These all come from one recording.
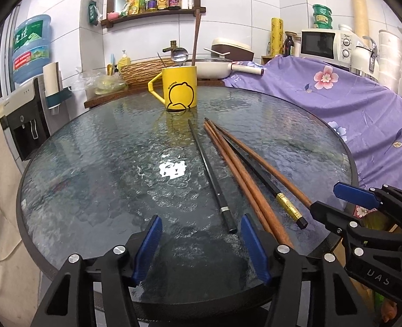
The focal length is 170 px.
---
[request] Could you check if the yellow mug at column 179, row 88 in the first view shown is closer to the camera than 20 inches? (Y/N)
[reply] Y
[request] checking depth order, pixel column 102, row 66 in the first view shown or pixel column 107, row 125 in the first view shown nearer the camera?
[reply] pixel column 107, row 125 in the first view shown
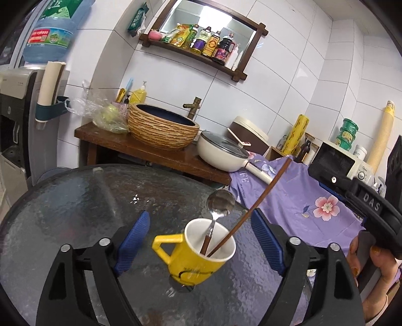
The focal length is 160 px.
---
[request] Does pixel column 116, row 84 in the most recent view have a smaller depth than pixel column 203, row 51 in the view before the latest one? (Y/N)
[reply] Y
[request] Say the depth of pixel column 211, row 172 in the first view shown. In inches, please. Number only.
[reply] 7.1
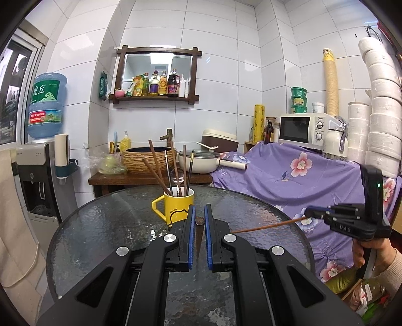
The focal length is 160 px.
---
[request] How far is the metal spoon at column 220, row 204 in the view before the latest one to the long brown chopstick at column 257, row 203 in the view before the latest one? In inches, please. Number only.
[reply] 2.4
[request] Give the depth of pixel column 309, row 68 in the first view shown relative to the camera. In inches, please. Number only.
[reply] 28.3
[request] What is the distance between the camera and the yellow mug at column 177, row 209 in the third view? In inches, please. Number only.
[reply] 15.9
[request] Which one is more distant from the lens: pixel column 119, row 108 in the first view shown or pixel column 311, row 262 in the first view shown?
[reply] pixel column 119, row 108 in the first view shown
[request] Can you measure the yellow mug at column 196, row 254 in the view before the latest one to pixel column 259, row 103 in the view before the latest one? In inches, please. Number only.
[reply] 46.1
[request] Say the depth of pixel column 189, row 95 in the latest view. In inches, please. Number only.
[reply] 48.0
